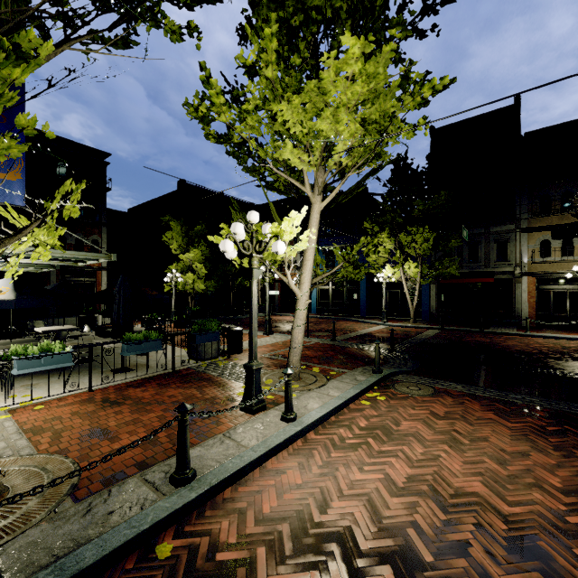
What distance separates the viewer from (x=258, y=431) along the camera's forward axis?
14.9 ft

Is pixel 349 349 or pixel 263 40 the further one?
pixel 349 349

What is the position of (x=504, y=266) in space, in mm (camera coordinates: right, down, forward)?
(14301, -1469, 19188)

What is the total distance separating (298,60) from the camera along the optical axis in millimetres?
4656

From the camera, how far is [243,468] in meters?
3.64

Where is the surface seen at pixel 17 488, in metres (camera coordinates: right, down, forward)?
(-3.03, 2.22, 3.22)

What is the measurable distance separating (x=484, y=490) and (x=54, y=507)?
4.71 m

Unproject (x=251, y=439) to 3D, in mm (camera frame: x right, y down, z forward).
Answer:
(-558, 2238, 4301)

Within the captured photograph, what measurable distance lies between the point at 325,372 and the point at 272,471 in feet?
14.2

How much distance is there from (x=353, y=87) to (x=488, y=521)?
611 cm

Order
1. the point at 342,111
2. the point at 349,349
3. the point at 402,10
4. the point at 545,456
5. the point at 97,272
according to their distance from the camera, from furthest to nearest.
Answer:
the point at 97,272, the point at 349,349, the point at 402,10, the point at 342,111, the point at 545,456

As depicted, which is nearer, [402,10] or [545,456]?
[545,456]

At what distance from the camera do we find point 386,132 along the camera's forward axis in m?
5.72

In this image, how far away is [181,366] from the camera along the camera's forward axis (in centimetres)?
823

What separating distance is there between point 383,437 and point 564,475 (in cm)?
222

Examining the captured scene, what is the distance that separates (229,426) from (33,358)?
4027 millimetres

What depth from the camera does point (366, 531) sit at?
2826mm

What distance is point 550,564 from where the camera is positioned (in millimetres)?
2488

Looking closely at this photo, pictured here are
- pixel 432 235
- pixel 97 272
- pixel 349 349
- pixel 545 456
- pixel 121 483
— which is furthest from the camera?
pixel 97 272

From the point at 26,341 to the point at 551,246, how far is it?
84.2 feet

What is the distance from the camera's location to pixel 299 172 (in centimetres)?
757

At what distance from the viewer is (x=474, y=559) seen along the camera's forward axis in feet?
8.32
